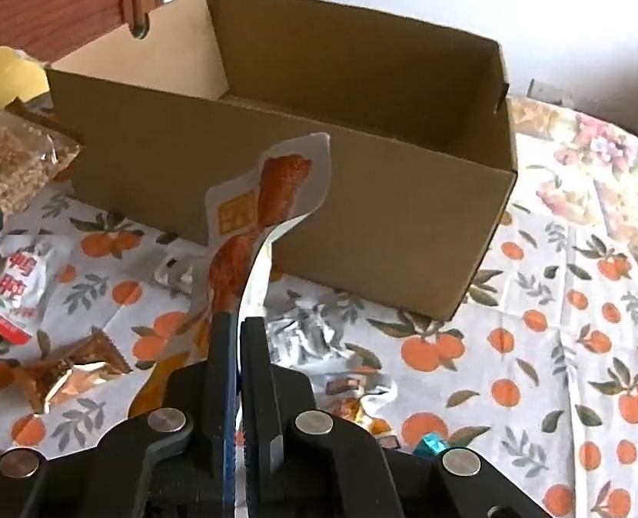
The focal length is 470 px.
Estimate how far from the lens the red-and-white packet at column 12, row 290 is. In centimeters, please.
26.4 centimeters
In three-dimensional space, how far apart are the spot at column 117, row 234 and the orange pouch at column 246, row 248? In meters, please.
0.211 meters
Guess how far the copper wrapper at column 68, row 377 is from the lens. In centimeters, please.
22.6 centimeters
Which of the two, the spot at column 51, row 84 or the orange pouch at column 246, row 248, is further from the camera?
the spot at column 51, row 84
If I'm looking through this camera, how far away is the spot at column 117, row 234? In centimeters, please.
33.0 centimeters
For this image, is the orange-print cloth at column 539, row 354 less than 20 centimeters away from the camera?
no
